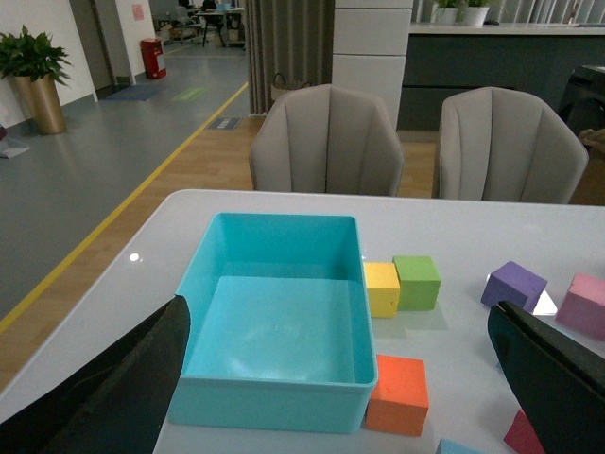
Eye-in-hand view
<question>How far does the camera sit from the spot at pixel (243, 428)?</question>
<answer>Roughly 0.428 m</answer>
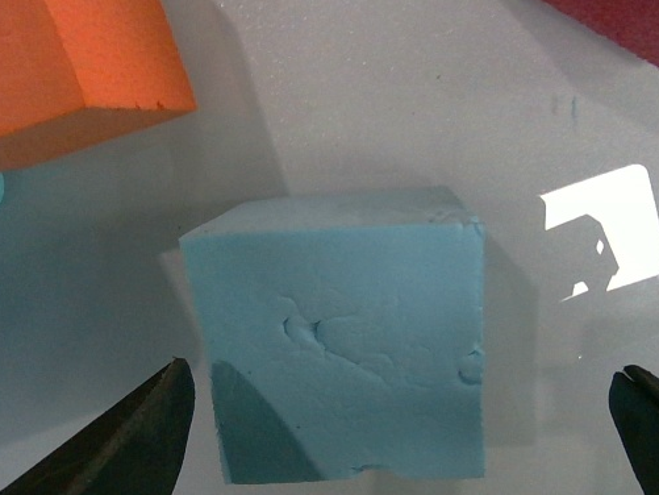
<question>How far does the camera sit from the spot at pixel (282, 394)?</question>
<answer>Roughly 0.110 m</answer>
